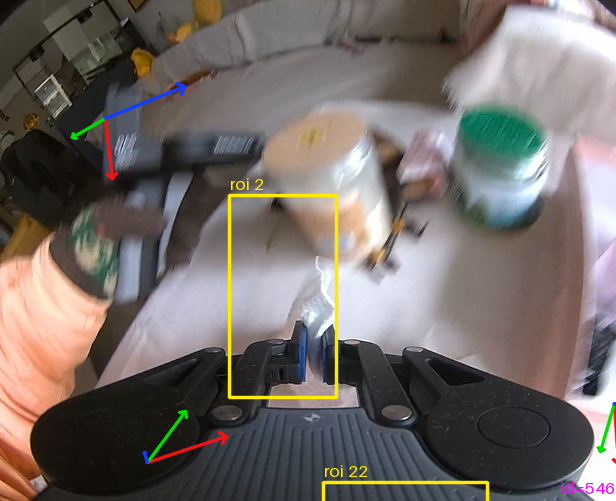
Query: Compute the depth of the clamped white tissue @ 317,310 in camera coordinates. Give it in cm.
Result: approximately 12 cm
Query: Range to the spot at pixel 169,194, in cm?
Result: approximately 22 cm
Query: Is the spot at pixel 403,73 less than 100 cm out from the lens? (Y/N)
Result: Y
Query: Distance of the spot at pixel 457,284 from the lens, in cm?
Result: approximately 19 cm
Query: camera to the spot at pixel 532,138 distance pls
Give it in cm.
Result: approximately 14 cm
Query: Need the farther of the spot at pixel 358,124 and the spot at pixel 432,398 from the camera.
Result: the spot at pixel 358,124
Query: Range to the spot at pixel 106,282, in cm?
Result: approximately 20 cm
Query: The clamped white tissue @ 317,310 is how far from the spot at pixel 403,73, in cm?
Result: approximately 61 cm
